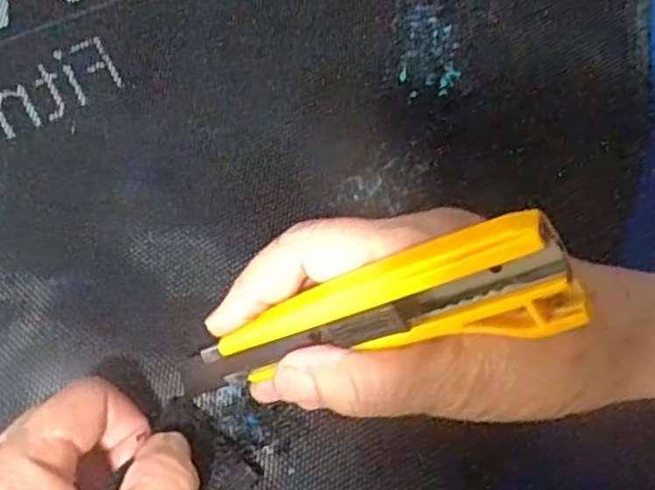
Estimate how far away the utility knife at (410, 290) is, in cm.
22.8
